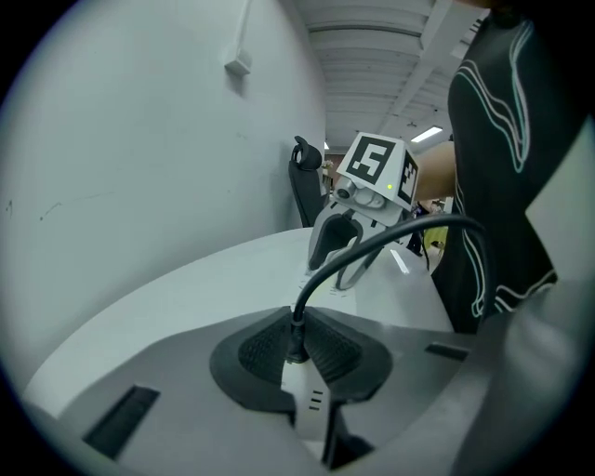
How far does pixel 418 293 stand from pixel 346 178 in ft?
0.778

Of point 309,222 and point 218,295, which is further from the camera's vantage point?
point 309,222

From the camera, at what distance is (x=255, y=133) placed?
44.8 cm

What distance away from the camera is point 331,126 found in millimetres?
2838

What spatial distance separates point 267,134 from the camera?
1.698 feet

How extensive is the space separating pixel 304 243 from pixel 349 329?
332mm

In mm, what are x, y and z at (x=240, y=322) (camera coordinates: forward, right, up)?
(74, -35, -51)

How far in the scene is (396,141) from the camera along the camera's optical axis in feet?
0.355

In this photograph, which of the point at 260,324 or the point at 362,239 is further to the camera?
the point at 362,239

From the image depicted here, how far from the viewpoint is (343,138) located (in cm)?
344.2

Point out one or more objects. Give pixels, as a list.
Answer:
- plug (297, 349)

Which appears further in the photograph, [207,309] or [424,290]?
[424,290]

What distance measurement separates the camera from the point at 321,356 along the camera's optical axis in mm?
79

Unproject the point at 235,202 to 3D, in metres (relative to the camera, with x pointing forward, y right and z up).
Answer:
(0.441, -0.211, 0.121)

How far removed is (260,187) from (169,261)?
42.9 centimetres

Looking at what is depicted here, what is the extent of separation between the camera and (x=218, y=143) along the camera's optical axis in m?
0.320

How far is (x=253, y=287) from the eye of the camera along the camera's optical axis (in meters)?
0.222

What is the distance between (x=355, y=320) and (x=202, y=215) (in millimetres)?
402
